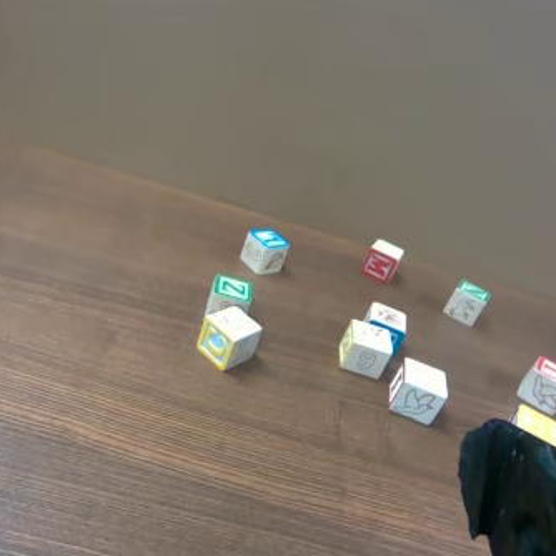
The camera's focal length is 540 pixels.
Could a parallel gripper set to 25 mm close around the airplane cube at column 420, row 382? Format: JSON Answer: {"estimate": false}
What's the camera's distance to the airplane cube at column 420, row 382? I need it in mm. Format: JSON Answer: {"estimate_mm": 374}
